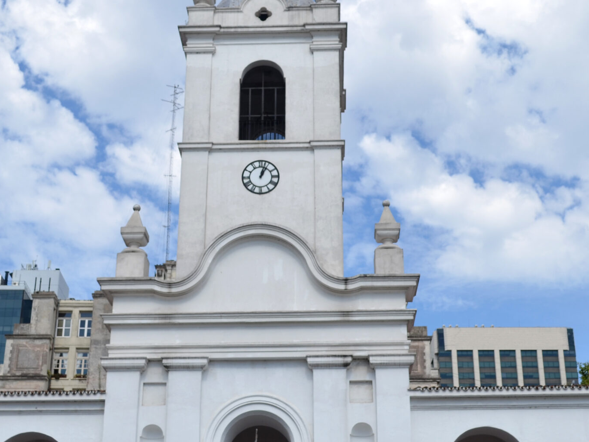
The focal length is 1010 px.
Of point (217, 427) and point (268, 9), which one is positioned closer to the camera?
point (217, 427)

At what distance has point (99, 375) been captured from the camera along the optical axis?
48.4 metres

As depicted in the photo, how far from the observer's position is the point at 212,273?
29.8 meters

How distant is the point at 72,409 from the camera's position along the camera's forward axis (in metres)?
28.7

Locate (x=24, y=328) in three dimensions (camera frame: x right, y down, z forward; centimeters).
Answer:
(-1582, 630, 5868)

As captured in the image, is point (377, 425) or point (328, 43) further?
point (328, 43)

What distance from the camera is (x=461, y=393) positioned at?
28116mm

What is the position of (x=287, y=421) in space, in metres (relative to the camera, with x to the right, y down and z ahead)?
(-0.21, 5.58, 28.16)

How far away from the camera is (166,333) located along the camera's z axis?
29.3 m

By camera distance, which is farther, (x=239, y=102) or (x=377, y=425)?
(x=239, y=102)

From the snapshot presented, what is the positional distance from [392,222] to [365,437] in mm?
6629

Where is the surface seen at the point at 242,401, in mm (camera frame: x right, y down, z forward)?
(-1465, 5073, 28444)

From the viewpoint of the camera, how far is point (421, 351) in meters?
49.9

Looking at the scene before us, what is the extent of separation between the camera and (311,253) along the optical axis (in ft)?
96.7

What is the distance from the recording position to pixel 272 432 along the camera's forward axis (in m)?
30.9

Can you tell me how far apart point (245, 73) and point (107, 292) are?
898 cm

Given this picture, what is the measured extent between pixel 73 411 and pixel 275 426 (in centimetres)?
580

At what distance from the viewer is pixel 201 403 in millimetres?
28450

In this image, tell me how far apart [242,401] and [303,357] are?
2.12m

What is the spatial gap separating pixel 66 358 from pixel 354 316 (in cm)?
4824

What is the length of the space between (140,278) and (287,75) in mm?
8607
